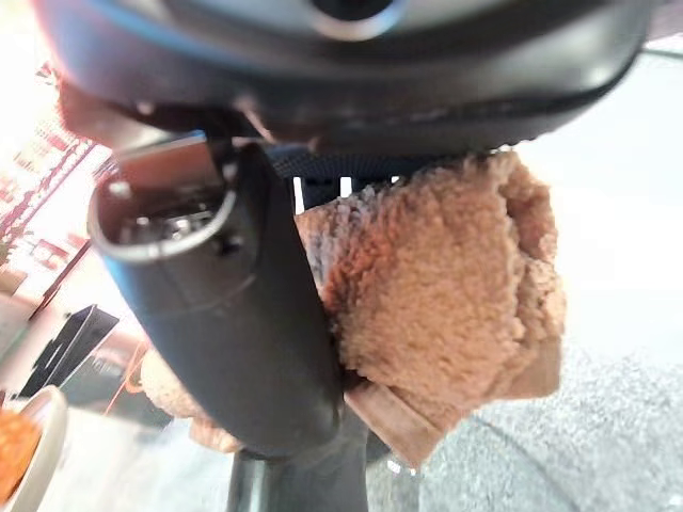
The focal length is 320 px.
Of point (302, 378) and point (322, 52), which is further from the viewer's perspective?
point (302, 378)

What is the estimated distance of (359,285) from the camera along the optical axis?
7.0 centimetres

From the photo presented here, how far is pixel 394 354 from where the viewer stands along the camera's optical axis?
0.234 feet

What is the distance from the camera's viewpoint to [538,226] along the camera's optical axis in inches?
2.62

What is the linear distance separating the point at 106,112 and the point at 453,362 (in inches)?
2.93

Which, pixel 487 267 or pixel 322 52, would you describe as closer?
pixel 322 52

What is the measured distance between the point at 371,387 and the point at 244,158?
0.059 metres

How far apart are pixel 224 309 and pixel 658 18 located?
0.198 meters

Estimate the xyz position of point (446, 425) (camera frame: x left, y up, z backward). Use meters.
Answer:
(-0.024, -0.036, -0.074)

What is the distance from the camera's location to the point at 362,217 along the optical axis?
7.0 cm

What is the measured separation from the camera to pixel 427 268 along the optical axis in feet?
0.215

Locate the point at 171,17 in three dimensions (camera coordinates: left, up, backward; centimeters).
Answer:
(1.9, 2.9, -3.7)

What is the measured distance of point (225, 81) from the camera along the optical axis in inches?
1.72

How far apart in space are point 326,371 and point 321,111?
0.052 m

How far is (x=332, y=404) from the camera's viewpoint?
78 millimetres

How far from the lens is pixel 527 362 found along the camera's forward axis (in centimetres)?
6.8
